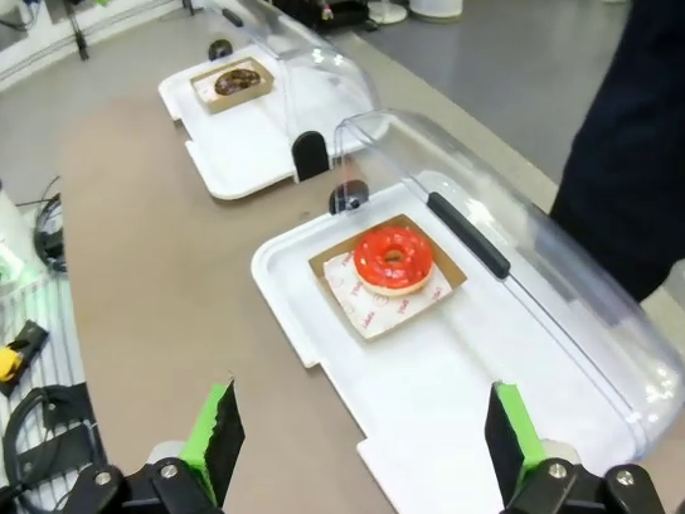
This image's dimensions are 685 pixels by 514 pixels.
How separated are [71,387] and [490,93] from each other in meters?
2.46

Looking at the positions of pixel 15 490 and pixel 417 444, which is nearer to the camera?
pixel 417 444

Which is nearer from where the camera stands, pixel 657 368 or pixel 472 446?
pixel 657 368

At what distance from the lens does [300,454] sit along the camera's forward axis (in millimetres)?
431

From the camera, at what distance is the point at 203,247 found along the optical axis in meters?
0.61

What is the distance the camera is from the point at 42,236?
0.82m

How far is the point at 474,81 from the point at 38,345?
2535 mm

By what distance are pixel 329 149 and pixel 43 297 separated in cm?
62.1

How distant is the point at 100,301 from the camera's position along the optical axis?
0.57m

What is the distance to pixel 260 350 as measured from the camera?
1.667ft

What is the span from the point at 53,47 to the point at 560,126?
4146 mm

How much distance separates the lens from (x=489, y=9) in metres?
3.23

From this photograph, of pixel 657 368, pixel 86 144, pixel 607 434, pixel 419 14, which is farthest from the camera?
pixel 419 14

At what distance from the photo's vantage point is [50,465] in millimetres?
547

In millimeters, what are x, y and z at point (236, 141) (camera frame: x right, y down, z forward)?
(-181, -196, 748)

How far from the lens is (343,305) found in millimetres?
516

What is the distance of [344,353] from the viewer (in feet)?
1.60

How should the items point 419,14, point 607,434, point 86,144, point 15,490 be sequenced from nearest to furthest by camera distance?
1. point 607,434
2. point 15,490
3. point 86,144
4. point 419,14

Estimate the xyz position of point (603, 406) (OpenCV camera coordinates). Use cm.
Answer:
(28.3, 16.1, 42.1)

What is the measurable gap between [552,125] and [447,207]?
2.23m

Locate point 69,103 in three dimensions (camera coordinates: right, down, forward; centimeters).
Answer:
(-196.5, -111.0, 275.9)

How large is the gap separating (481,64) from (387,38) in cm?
70.7

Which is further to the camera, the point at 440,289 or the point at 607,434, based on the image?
the point at 440,289
